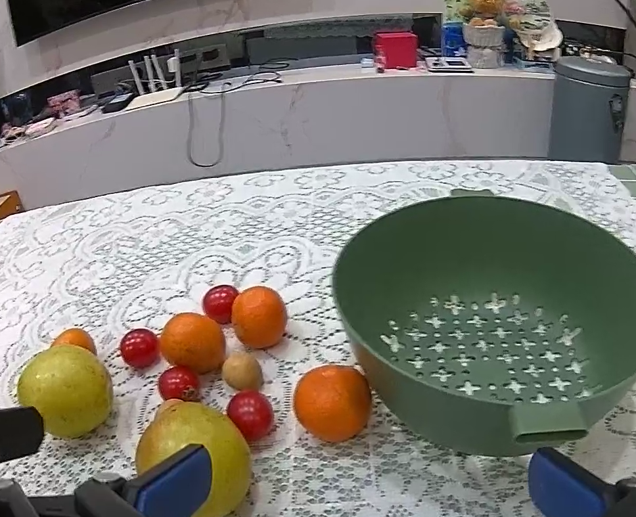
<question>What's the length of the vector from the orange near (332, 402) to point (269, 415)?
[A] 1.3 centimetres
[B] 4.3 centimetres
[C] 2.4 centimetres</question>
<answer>[B] 4.3 centimetres</answer>
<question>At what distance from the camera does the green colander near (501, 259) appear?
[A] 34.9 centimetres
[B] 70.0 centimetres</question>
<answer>[A] 34.9 centimetres</answer>
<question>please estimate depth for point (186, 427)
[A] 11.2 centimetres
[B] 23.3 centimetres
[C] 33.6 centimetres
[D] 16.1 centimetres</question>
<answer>[B] 23.3 centimetres</answer>
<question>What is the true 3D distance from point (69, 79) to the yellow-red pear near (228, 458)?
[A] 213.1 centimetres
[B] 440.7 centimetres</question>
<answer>[A] 213.1 centimetres</answer>
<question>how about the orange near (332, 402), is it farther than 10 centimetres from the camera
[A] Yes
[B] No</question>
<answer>[A] Yes</answer>
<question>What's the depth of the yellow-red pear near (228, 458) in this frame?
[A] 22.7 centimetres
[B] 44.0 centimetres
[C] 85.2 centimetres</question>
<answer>[A] 22.7 centimetres</answer>
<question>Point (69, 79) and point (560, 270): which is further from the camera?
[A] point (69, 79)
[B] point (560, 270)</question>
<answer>[A] point (69, 79)</answer>
